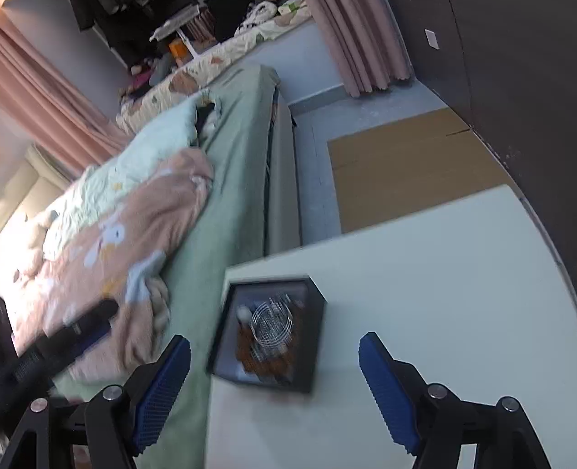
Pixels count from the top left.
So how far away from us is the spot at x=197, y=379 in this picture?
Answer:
33.4 centimeters
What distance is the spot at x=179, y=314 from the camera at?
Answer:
42.4 centimeters
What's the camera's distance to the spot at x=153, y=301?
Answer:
42.8 centimeters
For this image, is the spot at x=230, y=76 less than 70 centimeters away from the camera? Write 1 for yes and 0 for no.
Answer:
0
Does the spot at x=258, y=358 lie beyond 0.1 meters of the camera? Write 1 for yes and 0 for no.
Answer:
1
